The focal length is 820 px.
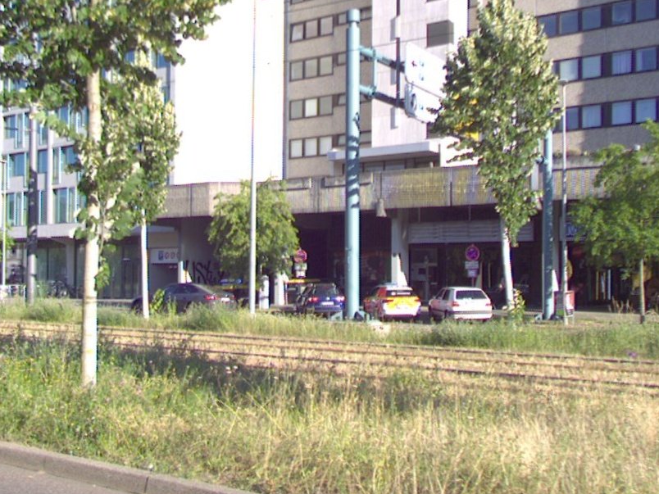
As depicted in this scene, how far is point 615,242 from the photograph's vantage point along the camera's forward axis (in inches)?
1226

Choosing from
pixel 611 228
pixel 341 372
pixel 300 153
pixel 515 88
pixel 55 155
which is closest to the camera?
pixel 341 372

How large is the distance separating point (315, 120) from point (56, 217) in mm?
19412

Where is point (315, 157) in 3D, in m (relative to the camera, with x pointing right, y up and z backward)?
(-1.15, 6.10, -57.98)

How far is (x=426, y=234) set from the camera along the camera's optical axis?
41113 millimetres

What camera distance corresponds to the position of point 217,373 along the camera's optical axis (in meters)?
10.2

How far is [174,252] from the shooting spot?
52.2 meters

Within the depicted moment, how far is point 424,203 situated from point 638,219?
36.3 ft

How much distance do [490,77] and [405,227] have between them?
24.3 m

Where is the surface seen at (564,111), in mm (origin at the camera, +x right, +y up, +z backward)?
(4869, 2773, -17918)

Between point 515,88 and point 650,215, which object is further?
point 650,215

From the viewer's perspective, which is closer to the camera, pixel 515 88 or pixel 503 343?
pixel 503 343

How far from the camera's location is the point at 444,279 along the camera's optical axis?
46.1 metres

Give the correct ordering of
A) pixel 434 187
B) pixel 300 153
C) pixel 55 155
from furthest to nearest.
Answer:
pixel 300 153 → pixel 55 155 → pixel 434 187

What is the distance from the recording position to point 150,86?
8.43 meters

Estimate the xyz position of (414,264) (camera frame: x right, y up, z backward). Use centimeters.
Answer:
(479, -97, -4828)

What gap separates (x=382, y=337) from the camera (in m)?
17.1

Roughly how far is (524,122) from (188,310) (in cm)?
927

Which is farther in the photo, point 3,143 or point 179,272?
point 3,143

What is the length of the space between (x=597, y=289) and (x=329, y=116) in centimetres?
2179

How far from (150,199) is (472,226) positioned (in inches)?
834

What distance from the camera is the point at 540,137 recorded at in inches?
700

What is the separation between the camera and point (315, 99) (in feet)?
192
